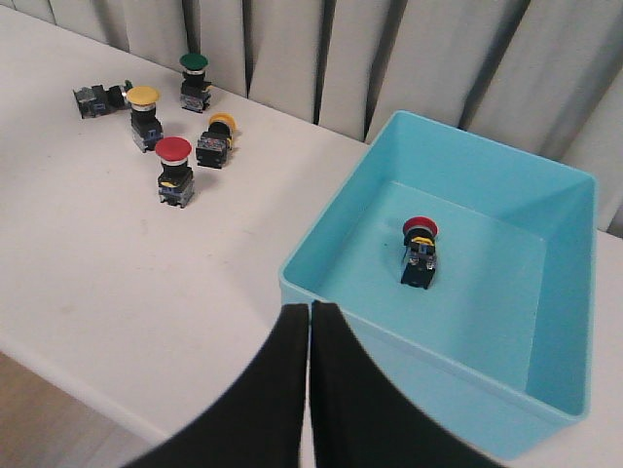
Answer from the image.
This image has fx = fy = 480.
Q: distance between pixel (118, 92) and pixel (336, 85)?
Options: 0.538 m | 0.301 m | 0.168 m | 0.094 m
0.301 m
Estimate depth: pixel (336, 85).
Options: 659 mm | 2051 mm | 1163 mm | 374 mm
659 mm
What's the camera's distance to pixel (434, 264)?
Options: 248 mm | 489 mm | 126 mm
489 mm
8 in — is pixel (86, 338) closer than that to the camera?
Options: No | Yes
No
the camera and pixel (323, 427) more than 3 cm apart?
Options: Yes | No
Yes
